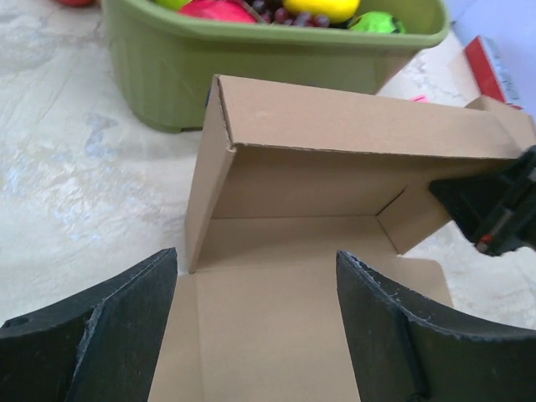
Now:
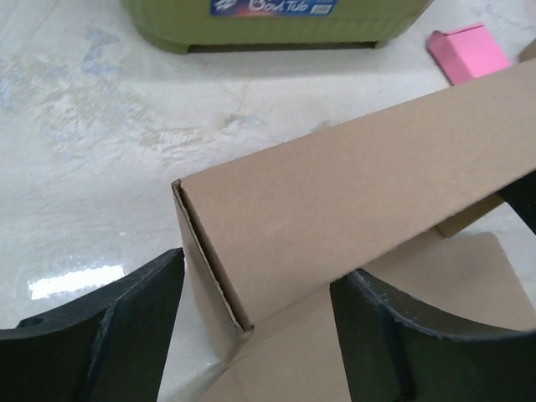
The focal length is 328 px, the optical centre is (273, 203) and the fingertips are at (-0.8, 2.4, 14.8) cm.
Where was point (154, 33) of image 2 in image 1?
[152, 119]
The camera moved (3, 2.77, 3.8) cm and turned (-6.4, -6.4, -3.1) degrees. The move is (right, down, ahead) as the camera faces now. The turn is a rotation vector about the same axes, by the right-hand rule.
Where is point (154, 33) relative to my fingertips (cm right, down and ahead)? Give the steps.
Match in image 1: (152, 119)
Lens distortion: small
Corrected for the turn = (152, 119) rotated by (6.4, 6.4, 3.1) degrees = (194, 77)
Disparity in y = 77 - 33 = 44 px
Pixels from centre = 77 - 203 = -126 px
Depth = (focal length · move down - pixels from centre · move ahead) / disparity = (328 · 2.77 - (-126) · 3.8) / 44 = (908.56 - (-478.8)) / 44 = 1387.36 / 44 = 31.5 cm
Right of the camera ≈ -11.6 cm
Down from the camera ≈ -16.6 cm
From the fingertips = (right, down, depth) - fingertips = (-11.6, -16.6, 31.5) - (-0.8, 2.4, 14.8) = (-10.8, -19.0, 16.7) cm
Between the fingers? no
